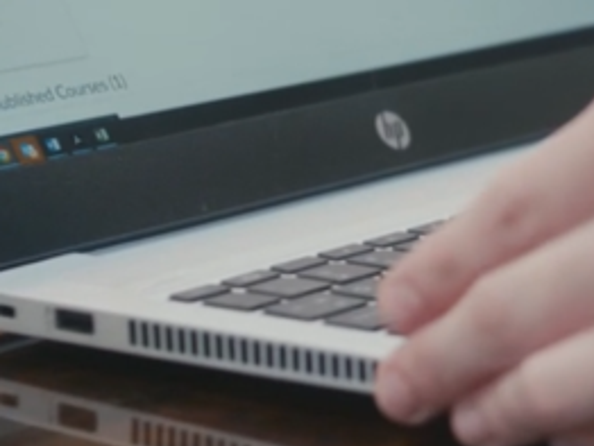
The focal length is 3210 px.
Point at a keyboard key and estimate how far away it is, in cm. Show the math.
Pixel: (316, 306)
Edges: (268, 313), (361, 302)
Span in pixels = sqrt((361 - 268)^2 + (313 - 302)^2) = 94 px
Real span ≈ 2.5 cm
Distance from the camera = focal length * real span / span in pixels = 3210 * 2.5 / 94 = 85.4 cm
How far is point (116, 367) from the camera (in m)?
0.885
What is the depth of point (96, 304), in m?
0.877
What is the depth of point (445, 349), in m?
0.778
